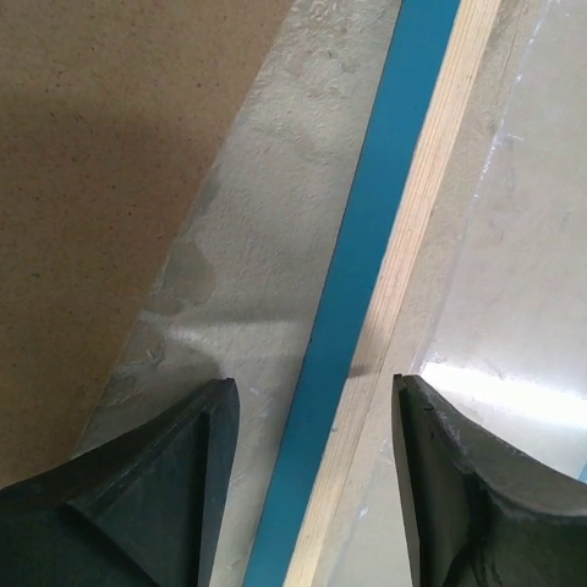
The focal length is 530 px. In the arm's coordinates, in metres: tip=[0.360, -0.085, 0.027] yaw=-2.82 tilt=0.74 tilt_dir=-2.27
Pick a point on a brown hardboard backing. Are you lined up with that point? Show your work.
Brown hardboard backing: at (70, 98)
Spot straight below the gripper: (282, 360)
Gap right in the picture ≈ -0.045 m
Gap up in the picture ≈ 0.079 m
Picture right, in the arm's axes = (cos(yaw), sin(yaw)) = (cos(-2.82), sin(-2.82)) = (-0.949, -0.316)
Picture up, in the arm's axes = (-sin(yaw), cos(yaw)) = (0.316, -0.949)
Move = gap right × picture right + gap up × picture up = -0.045 × (-0.949, -0.316) + 0.079 × (0.316, -0.949) = (0.068, -0.061) m
New position = tip + move = (0.360, -0.085) + (0.068, -0.061) = (0.428, -0.146) m
Length of the move = √(0.068² + (-0.061)²) = 0.091 m
Lined up (within 0.02 m)? 0.091 ≥ 0.02, so no
